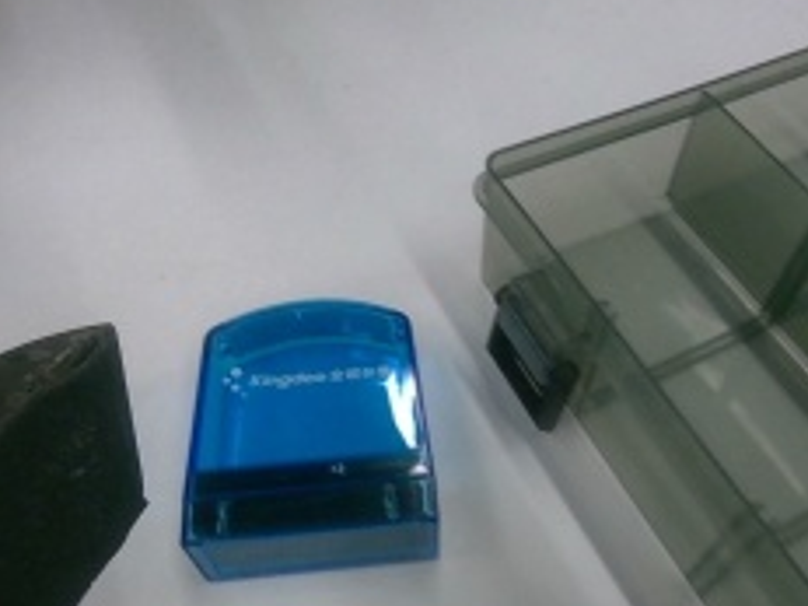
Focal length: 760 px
Edge to edge, how wide is the small blue translucent case at pixel x=313, y=485? Reply in plain English.
47 mm
